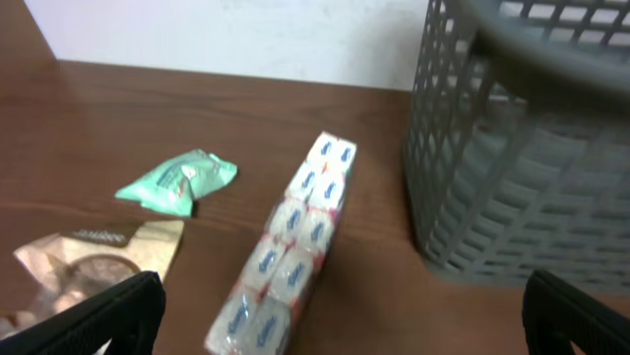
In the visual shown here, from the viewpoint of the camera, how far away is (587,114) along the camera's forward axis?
0.494ft

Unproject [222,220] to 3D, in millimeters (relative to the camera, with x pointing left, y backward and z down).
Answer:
(117, -399, 53)

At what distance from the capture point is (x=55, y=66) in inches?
24.35

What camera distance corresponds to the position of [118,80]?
599 mm

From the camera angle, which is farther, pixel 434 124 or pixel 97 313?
pixel 434 124

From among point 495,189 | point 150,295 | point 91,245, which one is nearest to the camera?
point 150,295

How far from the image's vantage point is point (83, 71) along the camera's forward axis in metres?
0.613

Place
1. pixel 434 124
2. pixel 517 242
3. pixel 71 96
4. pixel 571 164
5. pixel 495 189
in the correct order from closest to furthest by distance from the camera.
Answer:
1. pixel 571 164
2. pixel 495 189
3. pixel 517 242
4. pixel 434 124
5. pixel 71 96

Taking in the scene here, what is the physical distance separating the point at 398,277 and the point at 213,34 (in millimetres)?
518

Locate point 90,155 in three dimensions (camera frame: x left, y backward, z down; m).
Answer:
(0.331, -0.462, -0.033)

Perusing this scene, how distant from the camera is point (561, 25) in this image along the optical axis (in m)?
0.370

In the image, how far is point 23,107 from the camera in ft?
1.725

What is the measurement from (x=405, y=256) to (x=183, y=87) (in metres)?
0.489

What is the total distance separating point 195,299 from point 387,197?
0.267m

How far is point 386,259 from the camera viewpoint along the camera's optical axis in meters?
0.376

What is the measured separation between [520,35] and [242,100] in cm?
49.3

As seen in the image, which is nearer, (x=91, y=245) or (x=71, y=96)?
(x=91, y=245)

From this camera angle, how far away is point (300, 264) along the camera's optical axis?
0.290 metres

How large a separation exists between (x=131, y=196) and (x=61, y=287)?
113mm

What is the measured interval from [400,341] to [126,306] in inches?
11.74

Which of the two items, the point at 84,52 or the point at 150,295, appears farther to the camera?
the point at 84,52

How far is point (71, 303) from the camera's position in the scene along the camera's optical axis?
27.7 cm

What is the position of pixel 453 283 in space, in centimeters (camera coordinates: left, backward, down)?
(-15.3, -35.7, 11.8)
